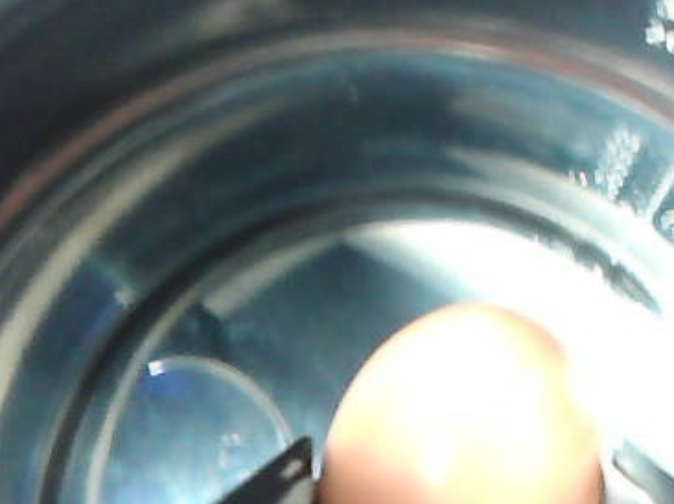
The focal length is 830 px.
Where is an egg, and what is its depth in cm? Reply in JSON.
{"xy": [459, 484], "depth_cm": 11.8}
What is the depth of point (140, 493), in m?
0.191
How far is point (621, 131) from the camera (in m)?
0.174
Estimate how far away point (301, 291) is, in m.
0.207
